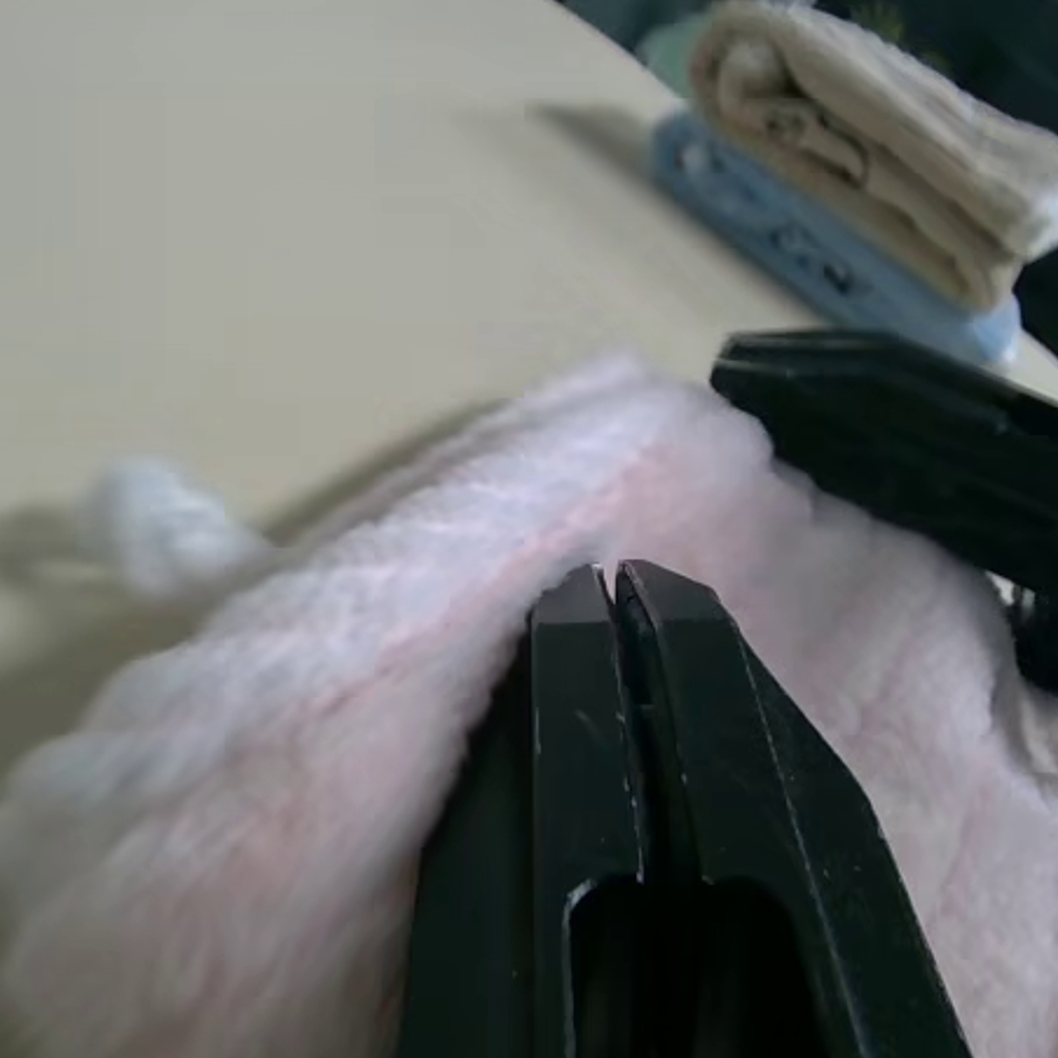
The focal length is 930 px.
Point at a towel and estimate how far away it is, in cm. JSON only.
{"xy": [775, 223], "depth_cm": 37.4}
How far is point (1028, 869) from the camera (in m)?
0.097
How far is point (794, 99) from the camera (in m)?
0.355
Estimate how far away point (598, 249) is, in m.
0.296
